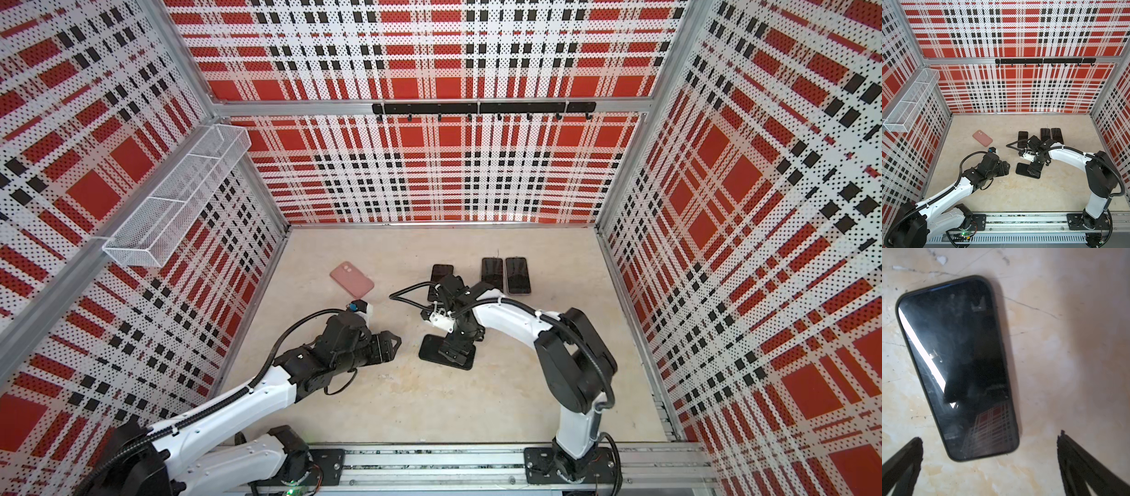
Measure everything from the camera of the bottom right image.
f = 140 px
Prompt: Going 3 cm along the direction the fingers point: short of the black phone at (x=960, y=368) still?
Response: Yes

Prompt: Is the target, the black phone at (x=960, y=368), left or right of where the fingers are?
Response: Left

